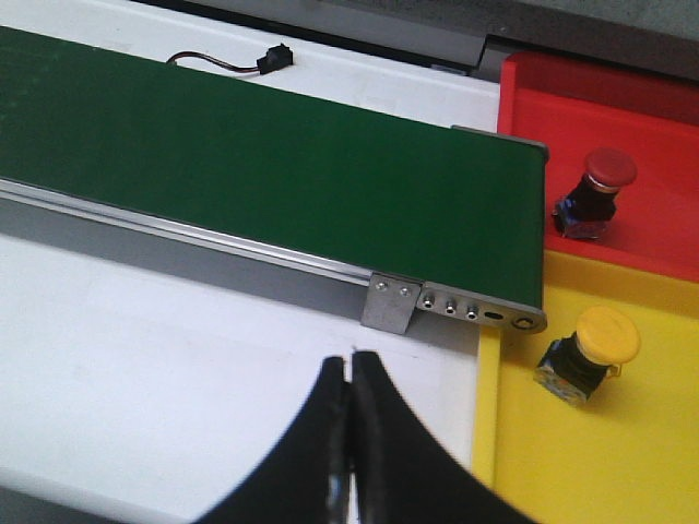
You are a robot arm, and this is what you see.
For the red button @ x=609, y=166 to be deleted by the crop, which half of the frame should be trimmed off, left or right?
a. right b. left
a. right

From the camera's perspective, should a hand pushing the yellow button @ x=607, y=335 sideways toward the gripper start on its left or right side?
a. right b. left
a. right

